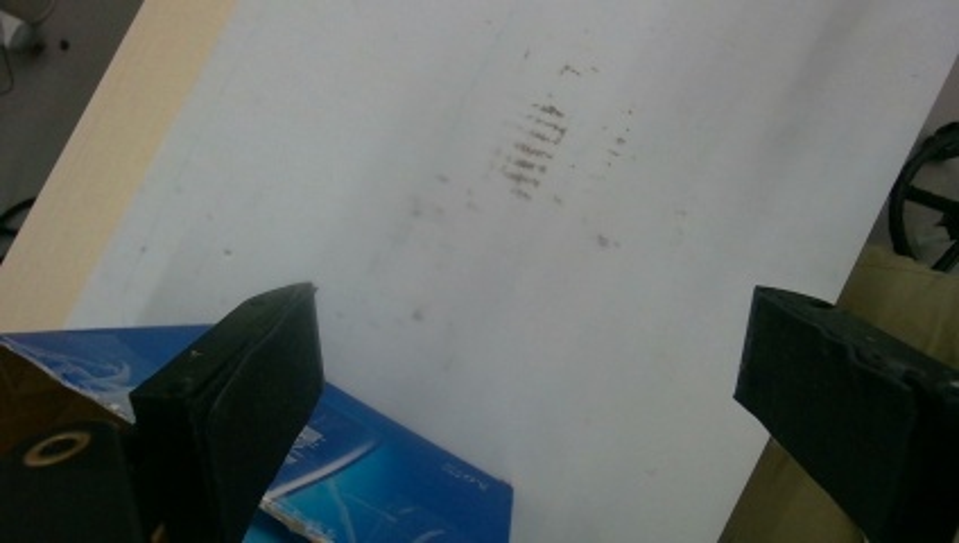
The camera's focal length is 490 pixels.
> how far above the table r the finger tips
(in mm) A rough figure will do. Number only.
242
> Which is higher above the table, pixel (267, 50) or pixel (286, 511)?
pixel (286, 511)
